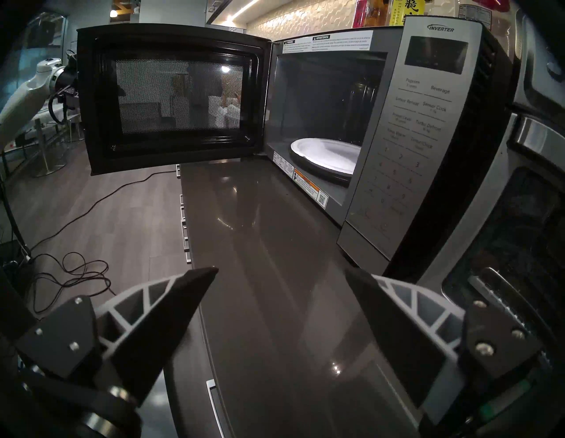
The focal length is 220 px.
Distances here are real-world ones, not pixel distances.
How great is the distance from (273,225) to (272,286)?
0.127 m

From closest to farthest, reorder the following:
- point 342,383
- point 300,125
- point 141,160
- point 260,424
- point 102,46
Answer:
1. point 260,424
2. point 342,383
3. point 102,46
4. point 141,160
5. point 300,125

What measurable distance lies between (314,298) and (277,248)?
9.3 centimetres

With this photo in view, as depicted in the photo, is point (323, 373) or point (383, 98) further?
point (383, 98)

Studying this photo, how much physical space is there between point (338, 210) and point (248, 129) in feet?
1.184

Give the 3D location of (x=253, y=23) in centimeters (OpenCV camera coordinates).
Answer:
(-20.0, -147.9, 146.6)

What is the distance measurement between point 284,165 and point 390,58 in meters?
0.323

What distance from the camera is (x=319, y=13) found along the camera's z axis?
0.817 m

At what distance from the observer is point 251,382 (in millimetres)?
166

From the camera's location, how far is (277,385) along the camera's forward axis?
167 mm

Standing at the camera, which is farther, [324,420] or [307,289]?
[307,289]

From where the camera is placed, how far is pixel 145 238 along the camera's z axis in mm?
1449

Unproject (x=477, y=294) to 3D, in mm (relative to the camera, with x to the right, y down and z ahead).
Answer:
(170, 69, 153)

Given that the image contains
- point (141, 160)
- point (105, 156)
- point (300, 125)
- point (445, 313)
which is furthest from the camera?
point (300, 125)

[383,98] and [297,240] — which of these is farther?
[297,240]

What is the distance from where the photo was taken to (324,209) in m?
0.398

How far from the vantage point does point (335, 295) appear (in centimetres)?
25.6

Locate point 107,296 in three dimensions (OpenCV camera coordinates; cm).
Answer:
(-94.1, 45.1, 103.0)

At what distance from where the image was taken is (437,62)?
6.12 inches

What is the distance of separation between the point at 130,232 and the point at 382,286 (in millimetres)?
1796

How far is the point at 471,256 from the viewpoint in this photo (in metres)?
0.159

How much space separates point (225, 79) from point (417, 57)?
1.431 feet

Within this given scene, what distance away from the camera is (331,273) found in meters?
0.286
